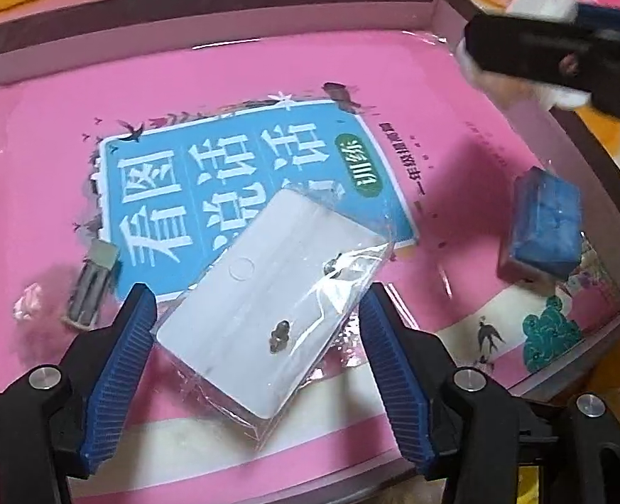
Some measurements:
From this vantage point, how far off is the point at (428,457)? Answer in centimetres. 6.6 centimetres.
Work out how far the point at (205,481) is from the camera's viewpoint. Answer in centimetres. 12.1 centimetres.
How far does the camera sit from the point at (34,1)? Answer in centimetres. 22.6 centimetres.
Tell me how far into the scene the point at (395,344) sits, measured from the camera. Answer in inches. 3.7 inches.
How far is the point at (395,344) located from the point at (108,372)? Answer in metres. 0.059 metres.
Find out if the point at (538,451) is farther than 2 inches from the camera Yes.
